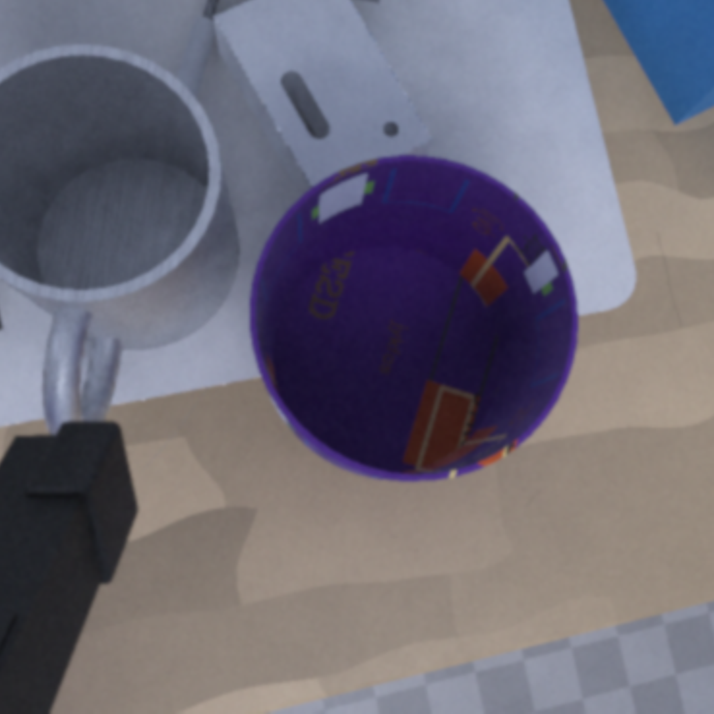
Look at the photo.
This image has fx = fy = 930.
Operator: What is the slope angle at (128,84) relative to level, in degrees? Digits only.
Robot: 90
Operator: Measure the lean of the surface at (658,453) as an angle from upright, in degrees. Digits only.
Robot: 90
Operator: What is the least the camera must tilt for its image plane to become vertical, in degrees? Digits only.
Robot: 81
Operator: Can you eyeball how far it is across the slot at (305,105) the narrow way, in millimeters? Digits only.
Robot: 8
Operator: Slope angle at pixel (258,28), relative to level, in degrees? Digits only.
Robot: 0
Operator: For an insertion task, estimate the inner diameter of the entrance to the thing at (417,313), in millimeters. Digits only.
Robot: 87
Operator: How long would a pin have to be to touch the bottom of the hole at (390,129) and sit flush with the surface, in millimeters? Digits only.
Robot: 9
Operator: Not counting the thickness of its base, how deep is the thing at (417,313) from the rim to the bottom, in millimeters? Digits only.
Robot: 83
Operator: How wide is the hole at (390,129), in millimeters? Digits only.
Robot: 6
